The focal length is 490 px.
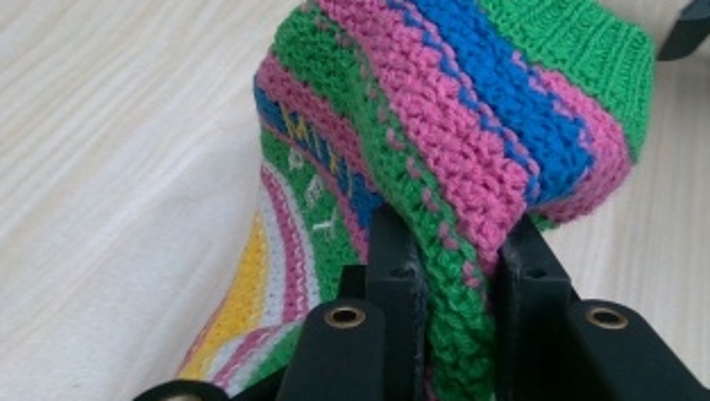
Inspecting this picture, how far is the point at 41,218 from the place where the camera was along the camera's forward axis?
18.5cm

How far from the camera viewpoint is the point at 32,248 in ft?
0.589

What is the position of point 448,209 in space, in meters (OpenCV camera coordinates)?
(0.015, 0.001, 0.079)

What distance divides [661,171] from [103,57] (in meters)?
0.280

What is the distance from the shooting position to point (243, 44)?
24.4 cm

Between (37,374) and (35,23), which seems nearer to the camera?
(37,374)

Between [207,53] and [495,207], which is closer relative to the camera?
[495,207]

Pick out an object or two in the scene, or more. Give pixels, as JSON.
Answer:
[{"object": "hat", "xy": [454, 130]}]

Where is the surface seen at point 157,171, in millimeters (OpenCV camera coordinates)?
(-77, -12, 203)

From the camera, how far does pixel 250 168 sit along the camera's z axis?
21.0 centimetres

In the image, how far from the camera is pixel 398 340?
0.243 feet

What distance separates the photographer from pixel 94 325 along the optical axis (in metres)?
0.170

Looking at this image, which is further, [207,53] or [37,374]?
[207,53]

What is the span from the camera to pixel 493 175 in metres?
0.077

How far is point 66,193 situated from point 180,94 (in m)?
0.062

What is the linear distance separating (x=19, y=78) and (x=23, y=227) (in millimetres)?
70

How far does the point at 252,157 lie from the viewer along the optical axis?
0.698ft

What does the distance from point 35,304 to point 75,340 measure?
19 millimetres
